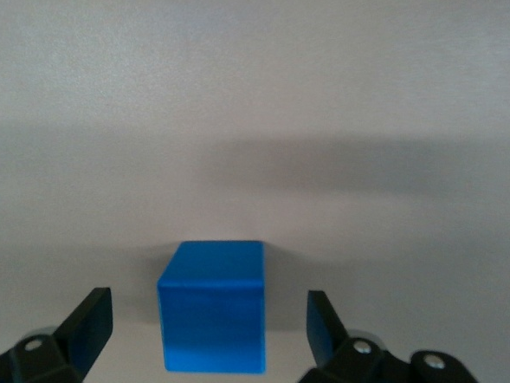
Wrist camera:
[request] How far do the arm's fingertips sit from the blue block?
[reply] 0.011 metres
